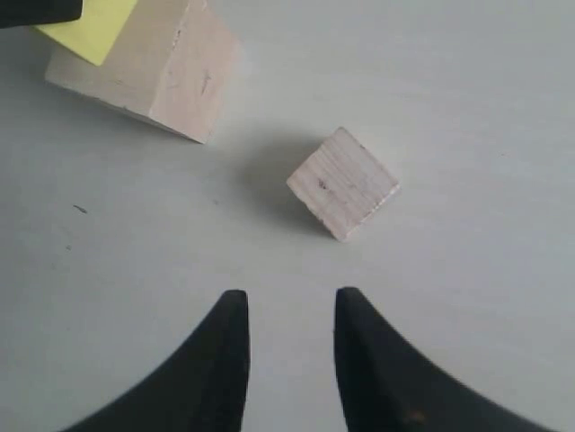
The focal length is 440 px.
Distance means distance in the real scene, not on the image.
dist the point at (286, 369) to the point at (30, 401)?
21.5 cm
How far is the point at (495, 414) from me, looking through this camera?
6.4 cm
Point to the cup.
No cup in this image
